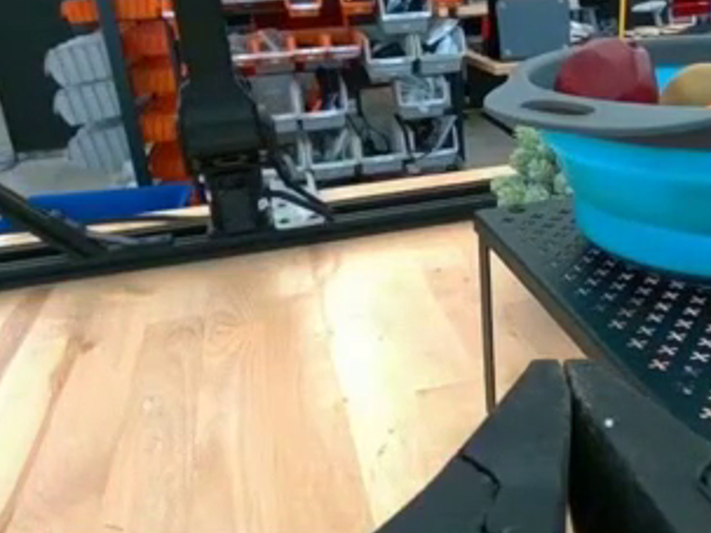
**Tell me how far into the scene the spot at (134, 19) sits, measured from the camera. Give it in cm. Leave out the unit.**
263.0

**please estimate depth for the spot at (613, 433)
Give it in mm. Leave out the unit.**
76

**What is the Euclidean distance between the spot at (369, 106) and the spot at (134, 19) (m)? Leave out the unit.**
0.850

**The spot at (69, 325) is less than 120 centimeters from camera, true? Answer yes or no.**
yes

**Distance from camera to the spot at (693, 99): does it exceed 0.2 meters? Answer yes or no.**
yes

